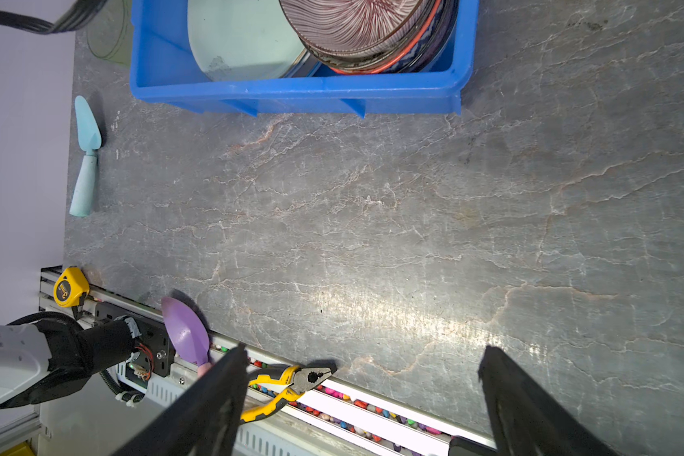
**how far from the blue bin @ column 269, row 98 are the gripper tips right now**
Straight-line range from the fingertips to the blue bin @ column 269, row 98: 8.8 inches.

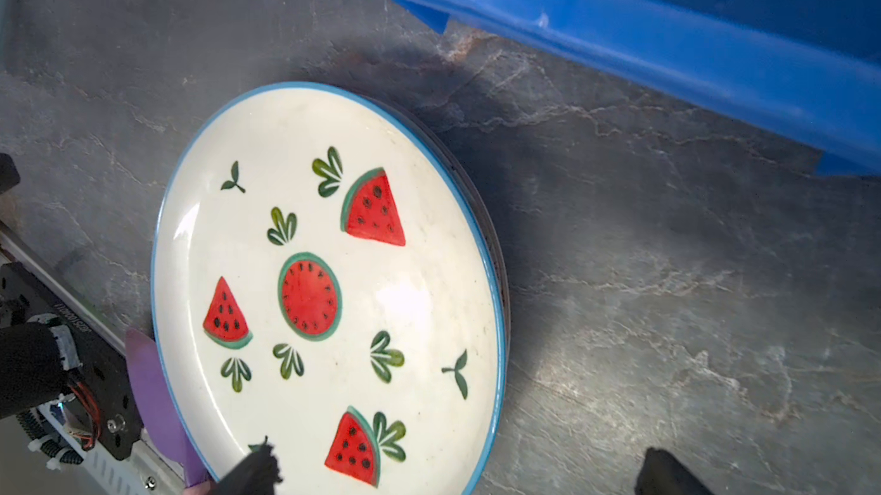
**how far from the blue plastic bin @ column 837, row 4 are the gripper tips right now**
Straight-line range from the fingertips to the blue plastic bin @ column 837, row 4: 7.1 inches.

